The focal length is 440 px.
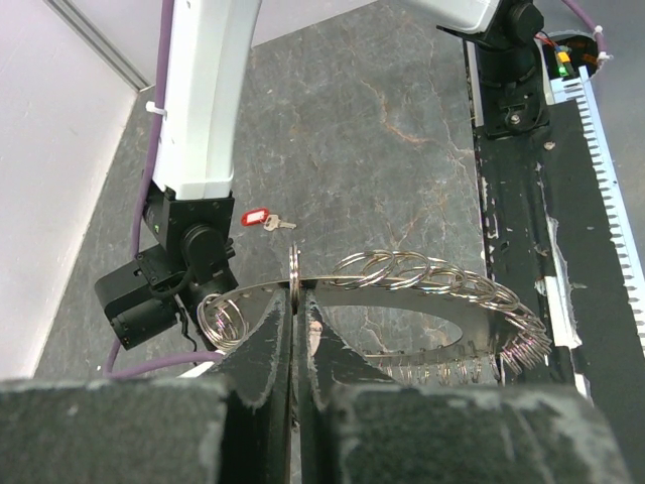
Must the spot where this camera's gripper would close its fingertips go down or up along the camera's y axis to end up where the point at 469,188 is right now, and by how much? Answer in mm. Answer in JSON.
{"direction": "up", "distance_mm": 83}

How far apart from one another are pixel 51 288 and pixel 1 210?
158 millimetres

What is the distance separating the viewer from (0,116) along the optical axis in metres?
0.724

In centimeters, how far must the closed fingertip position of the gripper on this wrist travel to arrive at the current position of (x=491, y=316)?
7.7

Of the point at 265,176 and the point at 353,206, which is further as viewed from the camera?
the point at 265,176

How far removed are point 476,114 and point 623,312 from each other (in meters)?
0.292

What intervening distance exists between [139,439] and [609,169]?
540 mm

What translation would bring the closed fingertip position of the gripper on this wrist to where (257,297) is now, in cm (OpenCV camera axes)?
(-1.6, 0.2, 1.8)

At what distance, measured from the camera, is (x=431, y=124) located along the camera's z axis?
0.590 m

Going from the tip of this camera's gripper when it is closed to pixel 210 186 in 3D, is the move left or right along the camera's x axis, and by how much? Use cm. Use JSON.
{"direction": "left", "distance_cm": 8.0}

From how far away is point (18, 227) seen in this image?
0.728m

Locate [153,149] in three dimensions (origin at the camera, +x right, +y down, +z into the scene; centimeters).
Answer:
(-13.5, -7.4, 34.1)

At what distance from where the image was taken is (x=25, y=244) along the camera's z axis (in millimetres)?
736

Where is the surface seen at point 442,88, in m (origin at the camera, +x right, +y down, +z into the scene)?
(0.166, -0.213, 0.610)

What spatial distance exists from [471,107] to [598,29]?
16.4 centimetres

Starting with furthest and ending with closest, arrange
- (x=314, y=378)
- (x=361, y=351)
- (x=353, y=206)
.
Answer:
(x=353, y=206) > (x=361, y=351) > (x=314, y=378)

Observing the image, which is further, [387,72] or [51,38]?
[51,38]

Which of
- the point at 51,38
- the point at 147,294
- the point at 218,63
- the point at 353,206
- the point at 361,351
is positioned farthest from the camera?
the point at 51,38

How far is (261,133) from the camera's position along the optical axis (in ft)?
2.392

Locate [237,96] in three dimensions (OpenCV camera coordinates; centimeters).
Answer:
(-6.4, -10.9, 32.2)

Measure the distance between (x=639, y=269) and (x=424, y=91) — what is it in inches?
13.80

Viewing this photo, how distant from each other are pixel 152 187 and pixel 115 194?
544mm

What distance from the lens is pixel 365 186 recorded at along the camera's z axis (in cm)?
58.7

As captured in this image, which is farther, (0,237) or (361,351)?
(0,237)

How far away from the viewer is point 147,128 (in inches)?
35.17

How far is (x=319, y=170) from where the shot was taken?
634 millimetres

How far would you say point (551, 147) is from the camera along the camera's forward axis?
1.637 feet
